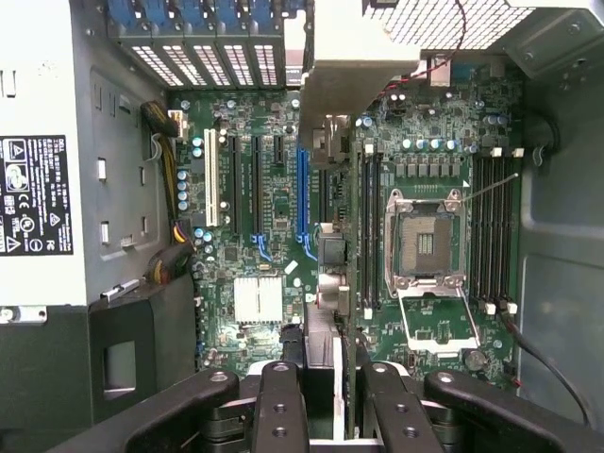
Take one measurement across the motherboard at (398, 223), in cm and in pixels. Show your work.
Real size ~ 31.7 cm
Endpoints: (179, 218), (517, 226)
Apparent size = sqrt((517 - 179)**2 + (226 - 218)**2) = 338 px
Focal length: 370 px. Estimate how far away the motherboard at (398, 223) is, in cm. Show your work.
Depth = focal length * real size / apparent size = 370 * 31.7 / 338 = 34.7 cm
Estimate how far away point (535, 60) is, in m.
0.275
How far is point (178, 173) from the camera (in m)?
0.340
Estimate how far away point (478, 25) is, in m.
0.260
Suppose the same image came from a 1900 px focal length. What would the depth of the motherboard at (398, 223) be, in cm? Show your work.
Depth = focal length * real size / apparent size = 1900 * 31.7 / 338 = 178.2 cm
